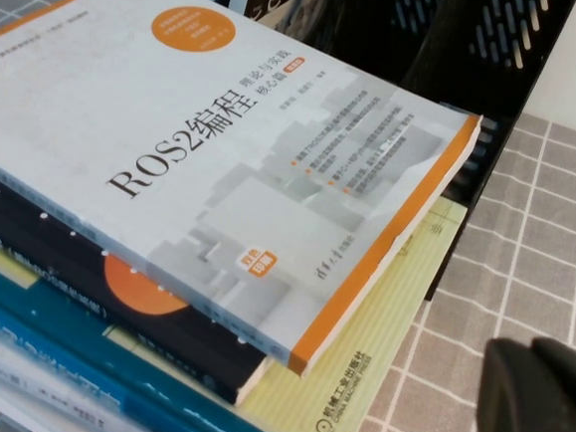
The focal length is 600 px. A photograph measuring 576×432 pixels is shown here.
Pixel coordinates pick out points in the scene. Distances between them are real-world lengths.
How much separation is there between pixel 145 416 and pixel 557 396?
19.3cm

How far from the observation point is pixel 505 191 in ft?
1.750

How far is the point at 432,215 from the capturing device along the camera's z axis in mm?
342

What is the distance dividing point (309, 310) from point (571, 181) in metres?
0.400

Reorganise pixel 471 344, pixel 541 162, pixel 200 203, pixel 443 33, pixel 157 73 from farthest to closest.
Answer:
pixel 541 162 > pixel 443 33 > pixel 471 344 > pixel 157 73 > pixel 200 203

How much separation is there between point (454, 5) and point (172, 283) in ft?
1.137

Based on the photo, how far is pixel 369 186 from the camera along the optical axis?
1.004 ft

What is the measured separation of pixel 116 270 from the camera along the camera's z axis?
26.9 centimetres

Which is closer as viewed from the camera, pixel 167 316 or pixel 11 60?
pixel 167 316

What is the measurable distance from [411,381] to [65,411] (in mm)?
217

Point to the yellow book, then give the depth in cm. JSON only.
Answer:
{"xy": [368, 388], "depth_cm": 26.3}

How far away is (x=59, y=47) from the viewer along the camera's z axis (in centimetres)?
35.4

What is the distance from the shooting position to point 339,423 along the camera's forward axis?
250 mm

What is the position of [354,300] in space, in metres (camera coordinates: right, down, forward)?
(0.028, 0.036, 0.257)

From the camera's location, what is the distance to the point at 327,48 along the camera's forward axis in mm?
595

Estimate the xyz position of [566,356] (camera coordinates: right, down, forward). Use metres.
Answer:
(0.048, 0.024, 0.105)

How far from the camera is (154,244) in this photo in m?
0.265

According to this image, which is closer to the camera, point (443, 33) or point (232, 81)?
point (232, 81)
